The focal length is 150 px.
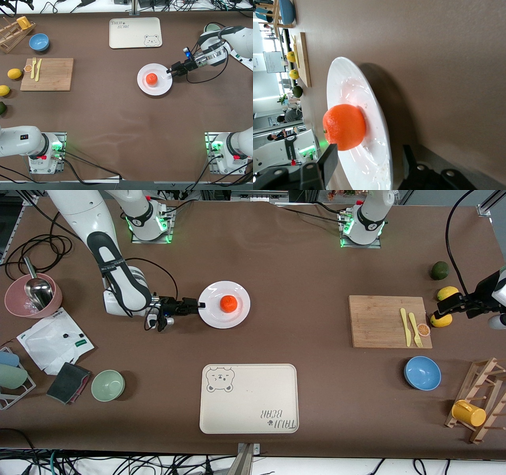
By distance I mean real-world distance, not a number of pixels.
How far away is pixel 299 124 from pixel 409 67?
5.022ft

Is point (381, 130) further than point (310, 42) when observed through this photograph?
No

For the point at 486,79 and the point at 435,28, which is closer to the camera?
the point at 486,79

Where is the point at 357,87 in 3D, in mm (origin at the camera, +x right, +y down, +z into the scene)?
(-37, -13, 240)

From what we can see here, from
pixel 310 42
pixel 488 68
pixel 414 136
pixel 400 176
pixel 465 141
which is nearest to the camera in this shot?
pixel 488 68

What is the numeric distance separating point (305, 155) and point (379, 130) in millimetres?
754

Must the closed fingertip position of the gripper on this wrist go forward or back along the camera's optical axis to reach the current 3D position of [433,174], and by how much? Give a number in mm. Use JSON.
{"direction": "back", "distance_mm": 53}

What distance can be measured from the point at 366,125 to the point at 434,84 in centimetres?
14.5

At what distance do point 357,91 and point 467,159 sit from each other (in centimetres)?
17.4

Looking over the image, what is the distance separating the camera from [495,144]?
0.097 meters

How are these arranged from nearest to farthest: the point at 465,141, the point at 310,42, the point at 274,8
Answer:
the point at 465,141
the point at 310,42
the point at 274,8

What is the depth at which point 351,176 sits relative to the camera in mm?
276

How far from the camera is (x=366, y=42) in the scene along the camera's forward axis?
0.215 m

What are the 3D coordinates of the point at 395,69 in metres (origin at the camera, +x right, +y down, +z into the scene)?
(0.017, -0.029, 0.169)

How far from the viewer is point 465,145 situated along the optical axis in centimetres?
11.5

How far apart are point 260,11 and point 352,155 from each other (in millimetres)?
1134

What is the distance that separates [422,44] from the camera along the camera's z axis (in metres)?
0.133

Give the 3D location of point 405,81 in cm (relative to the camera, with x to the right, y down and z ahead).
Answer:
(2.6, -1.4, 15.9)

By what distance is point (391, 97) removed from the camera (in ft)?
0.602

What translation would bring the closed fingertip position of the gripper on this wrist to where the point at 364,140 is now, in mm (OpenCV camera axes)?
(-17, 17, 97)

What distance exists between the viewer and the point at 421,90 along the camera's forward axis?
5.62 inches

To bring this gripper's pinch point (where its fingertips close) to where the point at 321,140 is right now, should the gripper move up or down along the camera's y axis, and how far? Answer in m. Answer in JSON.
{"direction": "down", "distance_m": 0.143}

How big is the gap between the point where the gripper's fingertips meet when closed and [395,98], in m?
0.065

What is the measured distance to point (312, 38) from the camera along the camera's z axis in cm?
51.9

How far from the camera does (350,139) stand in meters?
0.225

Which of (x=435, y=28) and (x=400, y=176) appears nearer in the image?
(x=435, y=28)
